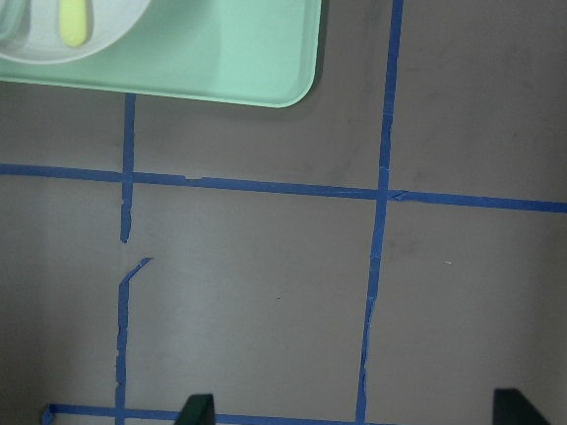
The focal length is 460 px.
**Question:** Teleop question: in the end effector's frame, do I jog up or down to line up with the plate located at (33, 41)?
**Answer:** Up.

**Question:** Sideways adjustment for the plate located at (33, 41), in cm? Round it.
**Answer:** 27 cm to the left.

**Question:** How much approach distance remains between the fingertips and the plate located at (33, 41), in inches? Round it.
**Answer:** 11 in.

